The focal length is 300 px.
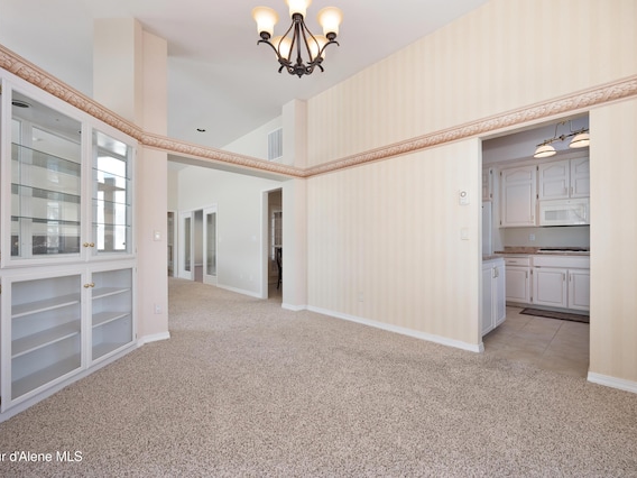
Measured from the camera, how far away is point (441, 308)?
3267mm

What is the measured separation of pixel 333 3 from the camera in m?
2.87

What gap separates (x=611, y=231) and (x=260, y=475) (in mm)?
2947

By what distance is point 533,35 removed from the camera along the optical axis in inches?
103

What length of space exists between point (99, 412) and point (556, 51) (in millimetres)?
4521

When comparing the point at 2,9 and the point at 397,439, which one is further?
the point at 2,9

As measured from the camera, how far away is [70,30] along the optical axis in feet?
10.9

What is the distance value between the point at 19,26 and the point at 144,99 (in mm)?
1385

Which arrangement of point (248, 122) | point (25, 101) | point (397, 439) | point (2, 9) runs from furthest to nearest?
point (248, 122) > point (2, 9) > point (25, 101) > point (397, 439)

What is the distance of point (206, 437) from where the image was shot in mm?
1748

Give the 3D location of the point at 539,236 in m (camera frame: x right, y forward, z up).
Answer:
(4.13, 5.36, 0.05)

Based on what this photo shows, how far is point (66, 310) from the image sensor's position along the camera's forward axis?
266 cm

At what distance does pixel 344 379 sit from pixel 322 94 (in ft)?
13.7

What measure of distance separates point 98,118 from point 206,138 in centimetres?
447

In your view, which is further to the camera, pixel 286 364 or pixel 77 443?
pixel 286 364

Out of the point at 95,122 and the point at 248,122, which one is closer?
the point at 95,122

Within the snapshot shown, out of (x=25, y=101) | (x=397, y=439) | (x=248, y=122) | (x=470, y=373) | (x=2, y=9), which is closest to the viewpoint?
(x=397, y=439)

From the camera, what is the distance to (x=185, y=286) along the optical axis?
761 centimetres

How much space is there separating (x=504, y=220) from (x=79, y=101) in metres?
6.27

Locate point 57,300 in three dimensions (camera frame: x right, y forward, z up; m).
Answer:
(-2.14, 2.51, -0.50)

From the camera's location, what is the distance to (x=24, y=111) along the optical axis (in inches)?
85.6

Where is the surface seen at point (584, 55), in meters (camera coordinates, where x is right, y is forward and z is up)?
(2.19, 2.36, 1.51)

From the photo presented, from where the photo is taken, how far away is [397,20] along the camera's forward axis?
3.11 m
